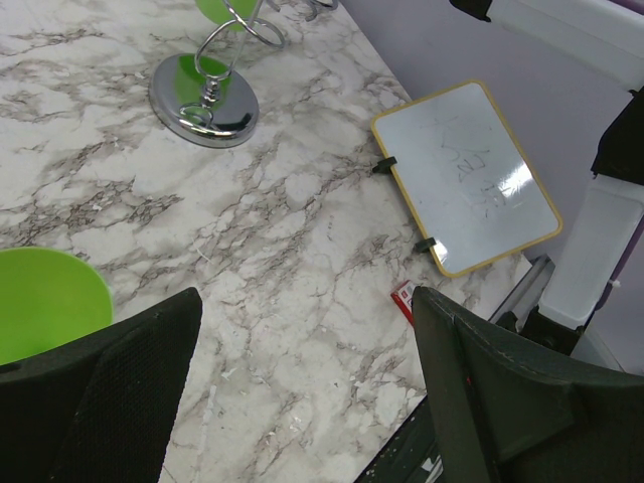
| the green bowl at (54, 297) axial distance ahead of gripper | 2.6 inches |
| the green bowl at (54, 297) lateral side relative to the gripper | Left |
